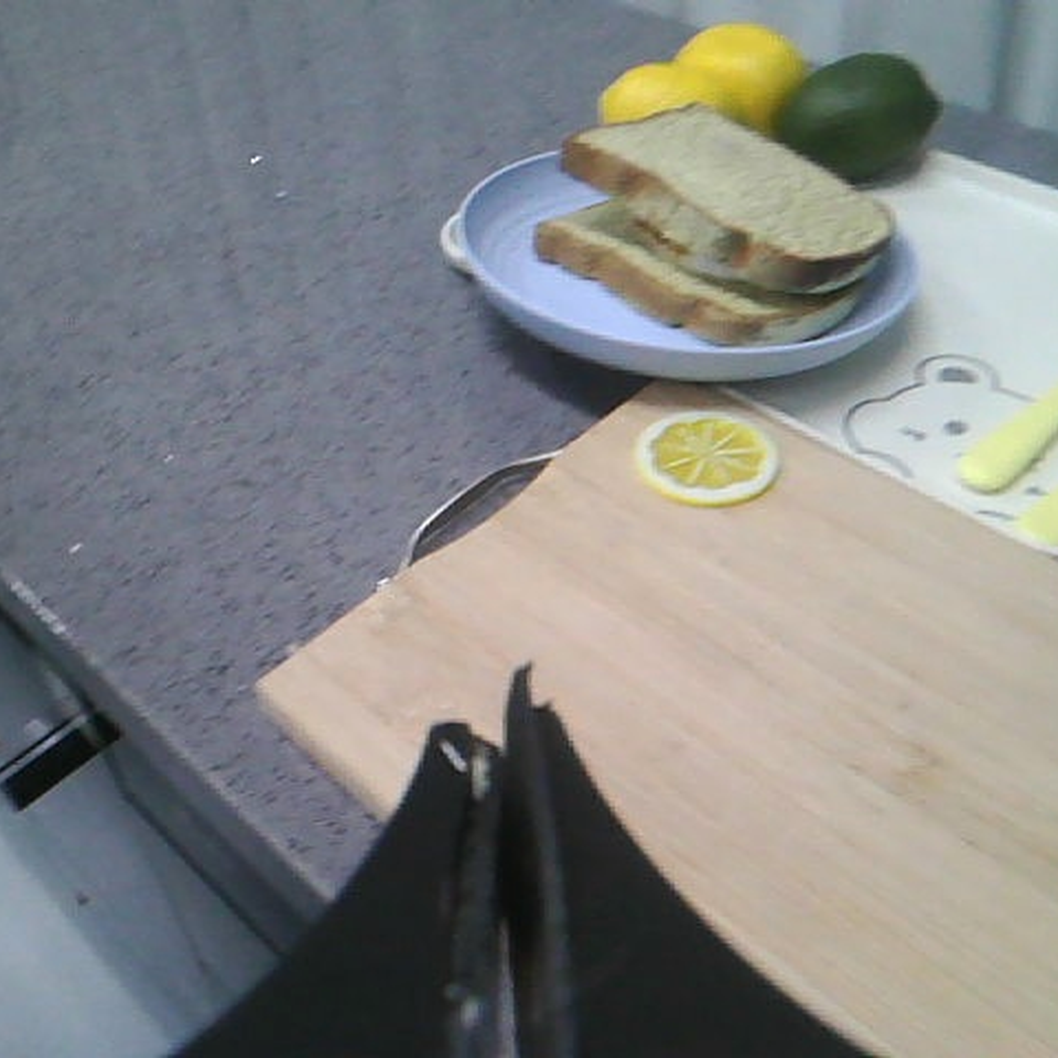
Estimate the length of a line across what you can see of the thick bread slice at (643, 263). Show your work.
Physical size ≈ 15.2 cm
Opposite edges: (536, 228), (829, 326)
Size in the image = √((829 - 536)² + (326 - 228)²) = 309 px
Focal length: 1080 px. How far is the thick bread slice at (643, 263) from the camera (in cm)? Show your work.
Depth = focal length · physical size / size in the image = 1080 · 15.2 / 309 = 53.1 cm
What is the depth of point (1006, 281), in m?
0.563
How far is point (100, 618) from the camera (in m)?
0.422
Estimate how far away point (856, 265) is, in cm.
49.0
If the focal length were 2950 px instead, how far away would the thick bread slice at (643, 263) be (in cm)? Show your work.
Depth = focal length · physical size / size in the image = 2950 · 15.2 / 309 = 145.1 cm
